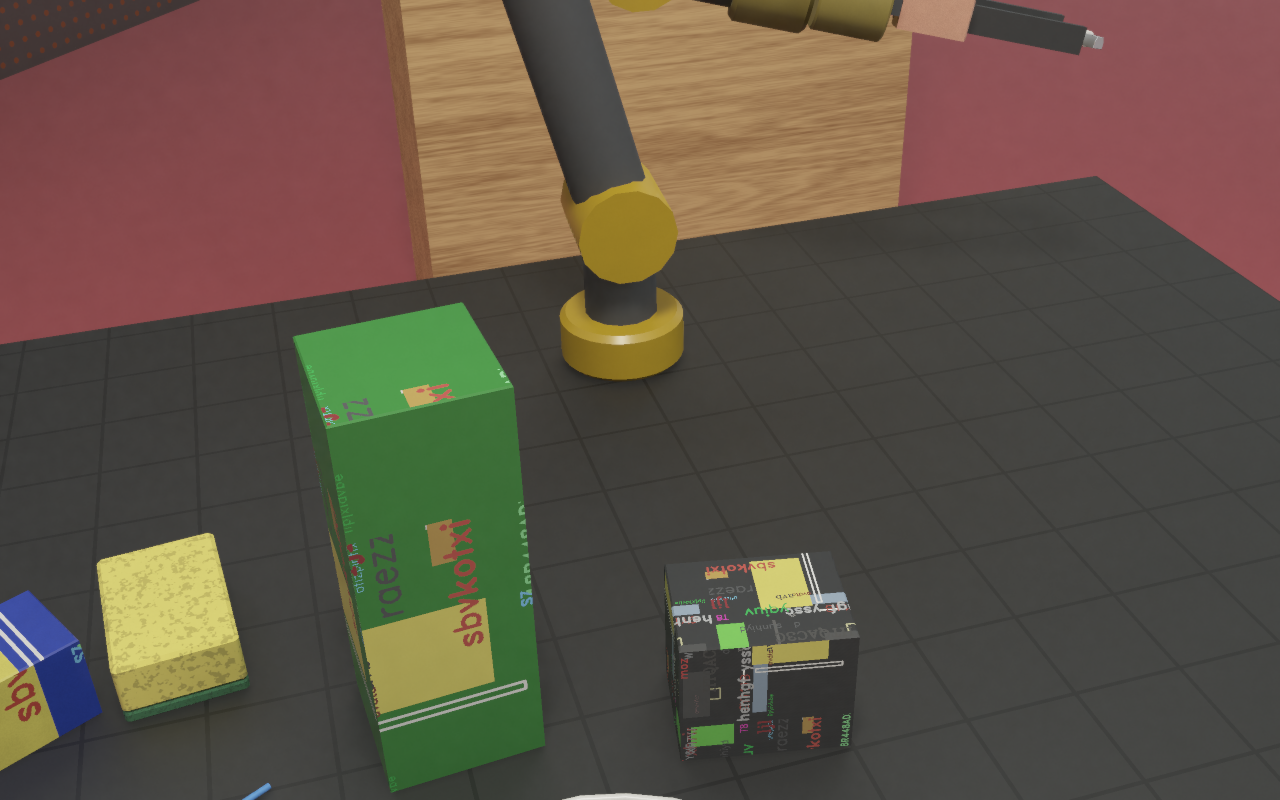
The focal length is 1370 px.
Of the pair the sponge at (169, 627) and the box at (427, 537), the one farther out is the sponge.
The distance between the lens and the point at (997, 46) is 347.3 centimeters.
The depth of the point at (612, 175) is 85.2 centimeters.
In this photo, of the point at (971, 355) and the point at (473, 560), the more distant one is the point at (971, 355).
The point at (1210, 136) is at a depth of 294.3 centimeters.
